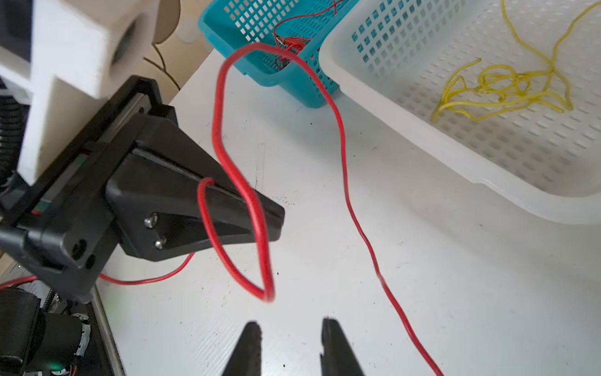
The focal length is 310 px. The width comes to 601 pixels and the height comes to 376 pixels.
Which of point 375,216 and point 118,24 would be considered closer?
point 118,24

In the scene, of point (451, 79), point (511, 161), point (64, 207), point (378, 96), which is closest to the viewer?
point (64, 207)

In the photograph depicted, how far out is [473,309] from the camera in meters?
0.264

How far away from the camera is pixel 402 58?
0.356 metres

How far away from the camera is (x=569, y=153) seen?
0.269 metres

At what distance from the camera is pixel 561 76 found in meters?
0.290

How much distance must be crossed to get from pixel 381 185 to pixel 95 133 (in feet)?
0.891

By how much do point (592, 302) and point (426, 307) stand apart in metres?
0.112

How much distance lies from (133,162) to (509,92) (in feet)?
1.118

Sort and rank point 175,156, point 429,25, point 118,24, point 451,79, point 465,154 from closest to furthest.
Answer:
point 118,24
point 175,156
point 465,154
point 451,79
point 429,25

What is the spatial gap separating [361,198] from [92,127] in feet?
0.869

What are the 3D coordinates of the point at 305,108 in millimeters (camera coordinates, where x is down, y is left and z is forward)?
(-107, -7, 433)

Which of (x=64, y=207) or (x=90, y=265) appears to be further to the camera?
(x=90, y=265)

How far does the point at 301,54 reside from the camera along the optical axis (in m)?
0.320

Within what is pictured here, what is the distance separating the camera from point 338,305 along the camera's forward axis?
312mm

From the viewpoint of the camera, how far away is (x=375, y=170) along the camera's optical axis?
34.9cm

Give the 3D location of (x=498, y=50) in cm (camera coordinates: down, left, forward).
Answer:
(-14.1, -21.4, 33.2)

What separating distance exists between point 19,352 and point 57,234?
346 mm

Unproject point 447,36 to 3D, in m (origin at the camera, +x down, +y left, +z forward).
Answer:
(-0.170, -0.176, 0.363)

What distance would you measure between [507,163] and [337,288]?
19.3 cm

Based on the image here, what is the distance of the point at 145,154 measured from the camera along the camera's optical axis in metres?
0.139

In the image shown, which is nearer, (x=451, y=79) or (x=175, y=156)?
(x=175, y=156)

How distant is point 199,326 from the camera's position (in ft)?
1.230
